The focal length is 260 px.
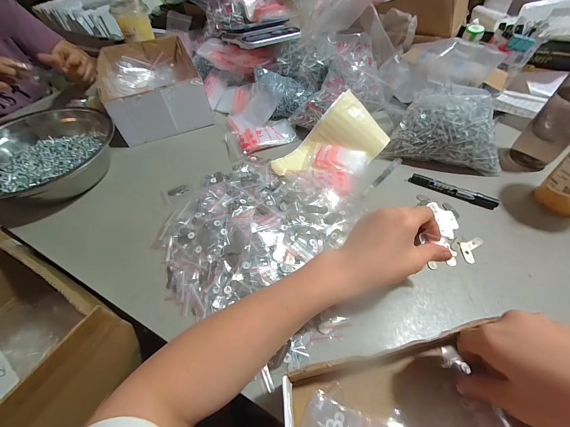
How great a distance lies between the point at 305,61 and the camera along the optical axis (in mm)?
576

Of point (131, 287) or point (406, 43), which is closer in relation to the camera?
point (131, 287)

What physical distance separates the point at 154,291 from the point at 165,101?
36.4 cm

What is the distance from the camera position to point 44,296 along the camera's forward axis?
16.79 inches

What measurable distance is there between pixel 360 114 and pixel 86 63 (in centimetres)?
59.3

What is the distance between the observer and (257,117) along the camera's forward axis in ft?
1.826

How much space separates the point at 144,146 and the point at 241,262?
36.6 cm

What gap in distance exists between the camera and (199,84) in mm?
514

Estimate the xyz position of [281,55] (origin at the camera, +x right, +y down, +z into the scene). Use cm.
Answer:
(-0.9, -36.0, 58.6)

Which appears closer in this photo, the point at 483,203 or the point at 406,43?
the point at 483,203

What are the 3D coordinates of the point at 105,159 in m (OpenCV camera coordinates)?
(-0.343, -0.104, 0.492)

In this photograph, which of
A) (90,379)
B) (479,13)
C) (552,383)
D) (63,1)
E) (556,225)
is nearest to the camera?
(552,383)

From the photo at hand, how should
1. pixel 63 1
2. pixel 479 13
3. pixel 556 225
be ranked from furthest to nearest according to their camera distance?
pixel 63 1 → pixel 479 13 → pixel 556 225

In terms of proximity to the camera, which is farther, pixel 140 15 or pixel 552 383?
pixel 140 15

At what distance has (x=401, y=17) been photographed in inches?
20.77

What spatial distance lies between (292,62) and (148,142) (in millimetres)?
363

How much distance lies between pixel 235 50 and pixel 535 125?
2.065 feet

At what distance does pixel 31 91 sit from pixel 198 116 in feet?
1.791

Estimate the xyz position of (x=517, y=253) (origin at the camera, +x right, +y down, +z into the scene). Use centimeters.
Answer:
(33.7, 5.8, 37.3)

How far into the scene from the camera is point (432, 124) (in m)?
0.441

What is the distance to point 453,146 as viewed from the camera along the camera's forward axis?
17.29 inches

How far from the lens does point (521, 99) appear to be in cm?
59.4

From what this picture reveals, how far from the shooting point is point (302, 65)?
57.9 centimetres
